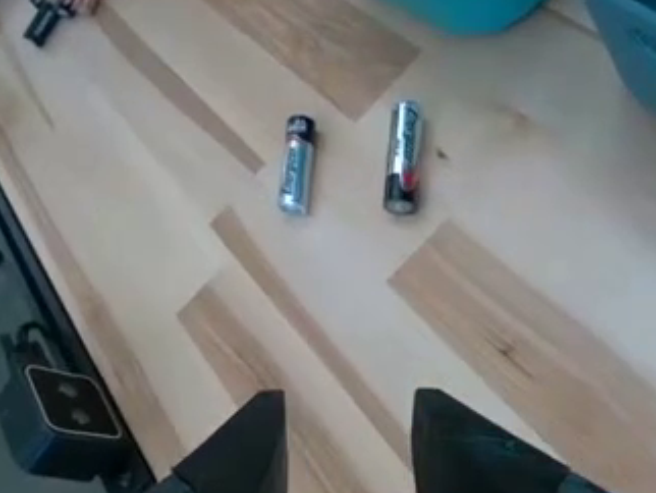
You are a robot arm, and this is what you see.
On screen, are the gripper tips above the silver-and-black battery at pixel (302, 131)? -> No.
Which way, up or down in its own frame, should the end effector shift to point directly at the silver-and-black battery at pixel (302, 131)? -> It's up.
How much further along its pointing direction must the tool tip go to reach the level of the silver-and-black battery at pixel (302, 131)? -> About 9.3 inches, forward only.
